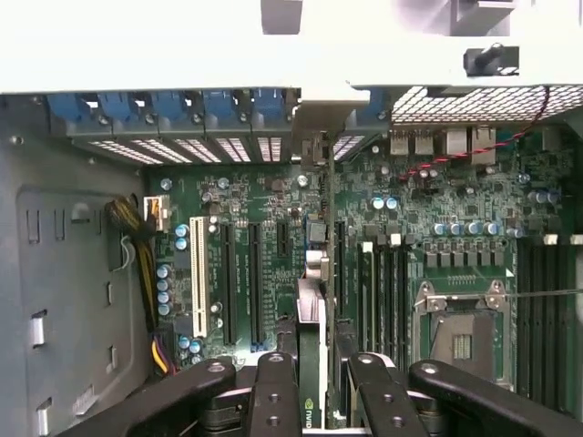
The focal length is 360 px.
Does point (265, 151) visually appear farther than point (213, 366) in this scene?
Yes

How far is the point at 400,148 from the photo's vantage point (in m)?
0.253

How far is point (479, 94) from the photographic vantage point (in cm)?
17.7

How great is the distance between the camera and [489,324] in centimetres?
27.3

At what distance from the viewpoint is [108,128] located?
155mm

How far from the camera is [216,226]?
26.0cm

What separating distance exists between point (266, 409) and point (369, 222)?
0.206 m

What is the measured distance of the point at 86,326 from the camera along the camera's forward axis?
18.4 cm

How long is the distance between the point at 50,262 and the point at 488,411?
171mm

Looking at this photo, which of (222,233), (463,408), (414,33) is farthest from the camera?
(414,33)

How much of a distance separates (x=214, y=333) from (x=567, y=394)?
27.7 centimetres

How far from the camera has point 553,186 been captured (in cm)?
27.5

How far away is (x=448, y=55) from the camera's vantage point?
0.390 ft

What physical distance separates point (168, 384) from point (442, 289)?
23.4 cm

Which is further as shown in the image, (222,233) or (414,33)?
(414,33)

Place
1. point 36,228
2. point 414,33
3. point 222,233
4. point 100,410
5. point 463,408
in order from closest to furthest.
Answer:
point 463,408, point 36,228, point 100,410, point 222,233, point 414,33

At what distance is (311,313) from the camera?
141 mm

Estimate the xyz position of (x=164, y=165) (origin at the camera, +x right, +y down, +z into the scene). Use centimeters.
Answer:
(-9.2, -4.2, 26.2)

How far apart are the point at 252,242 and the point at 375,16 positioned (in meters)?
0.201

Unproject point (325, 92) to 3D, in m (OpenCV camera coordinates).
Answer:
(0.011, -0.042, 0.116)

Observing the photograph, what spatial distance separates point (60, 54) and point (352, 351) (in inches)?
5.29

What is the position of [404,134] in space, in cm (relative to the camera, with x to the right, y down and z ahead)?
(8.0, -6.2, 25.2)

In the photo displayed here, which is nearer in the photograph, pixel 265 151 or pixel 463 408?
pixel 463 408
